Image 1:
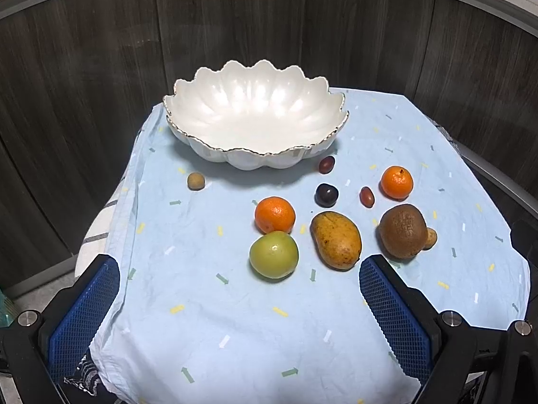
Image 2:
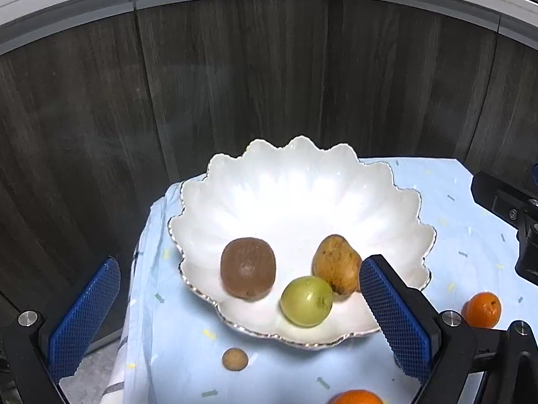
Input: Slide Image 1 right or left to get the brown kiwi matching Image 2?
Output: Left
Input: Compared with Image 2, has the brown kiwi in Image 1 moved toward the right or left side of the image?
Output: Right
